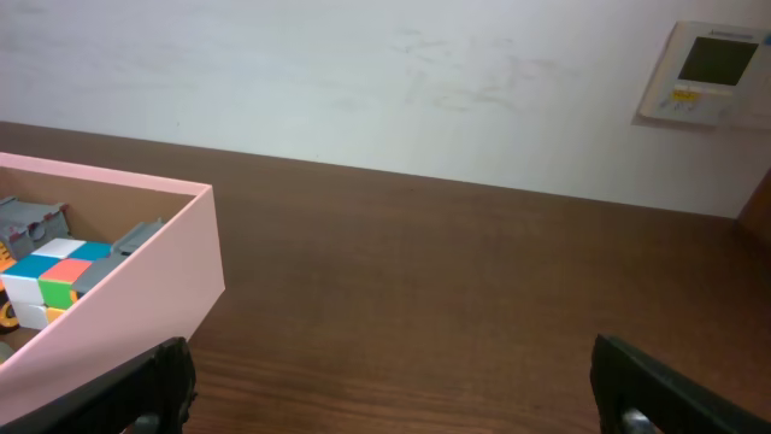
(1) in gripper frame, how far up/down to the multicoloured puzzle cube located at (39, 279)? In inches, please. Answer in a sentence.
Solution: The up/down offset of the multicoloured puzzle cube located at (39, 279) from the tool axis, in the tool frame, is 3 inches down.
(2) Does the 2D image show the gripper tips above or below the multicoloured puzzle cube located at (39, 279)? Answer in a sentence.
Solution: In the 2D image, the gripper tips are below the multicoloured puzzle cube located at (39, 279).
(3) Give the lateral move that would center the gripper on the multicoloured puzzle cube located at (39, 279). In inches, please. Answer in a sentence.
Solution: I need to move sideways to line up with the multicoloured puzzle cube located at (39, 279), and the move is 9 inches left.
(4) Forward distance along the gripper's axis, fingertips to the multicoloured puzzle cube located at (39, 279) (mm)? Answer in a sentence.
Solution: Along the gripper's pointing direction, the multicoloured puzzle cube located at (39, 279) lies ahead of the fingertips by 149 millimeters.
